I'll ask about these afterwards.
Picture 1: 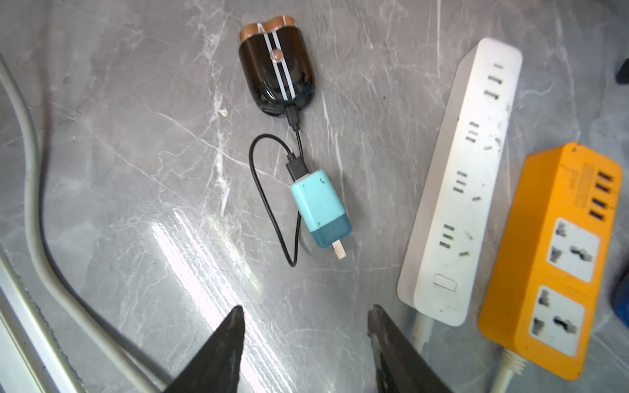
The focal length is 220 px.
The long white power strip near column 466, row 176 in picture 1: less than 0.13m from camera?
nope

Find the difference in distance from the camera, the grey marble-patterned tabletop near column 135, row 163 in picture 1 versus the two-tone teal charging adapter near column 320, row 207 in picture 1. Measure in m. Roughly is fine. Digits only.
0.04

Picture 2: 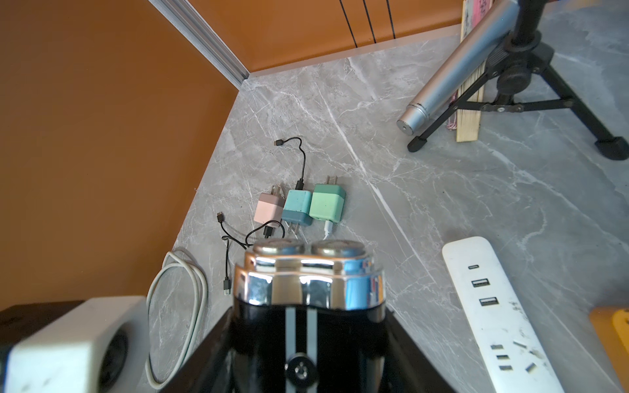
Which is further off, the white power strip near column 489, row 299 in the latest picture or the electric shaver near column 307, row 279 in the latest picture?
white power strip

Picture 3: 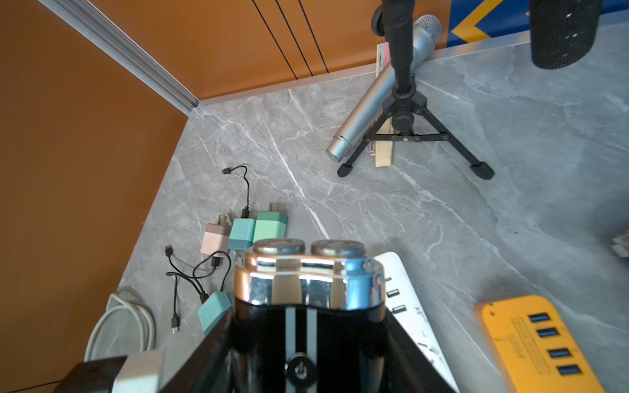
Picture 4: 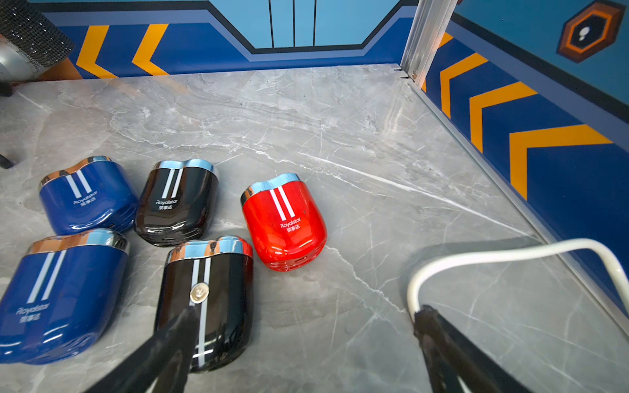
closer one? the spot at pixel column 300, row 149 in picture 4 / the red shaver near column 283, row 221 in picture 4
red shaver near column 283, row 221 in picture 4

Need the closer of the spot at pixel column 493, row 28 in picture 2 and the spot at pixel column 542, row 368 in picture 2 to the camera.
spot at pixel column 542, row 368 in picture 2

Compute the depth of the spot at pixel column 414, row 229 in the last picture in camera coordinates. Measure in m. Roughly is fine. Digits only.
0.19

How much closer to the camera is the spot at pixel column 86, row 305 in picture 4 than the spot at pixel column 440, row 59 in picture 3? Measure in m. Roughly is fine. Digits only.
0.20

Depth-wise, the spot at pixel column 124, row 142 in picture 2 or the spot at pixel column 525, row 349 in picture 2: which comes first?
spot at pixel column 525, row 349 in picture 2

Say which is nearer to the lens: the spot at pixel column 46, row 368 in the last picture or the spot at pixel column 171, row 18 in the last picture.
spot at pixel column 46, row 368 in the last picture

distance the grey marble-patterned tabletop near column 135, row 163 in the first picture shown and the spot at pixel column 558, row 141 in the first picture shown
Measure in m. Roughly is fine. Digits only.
0.39

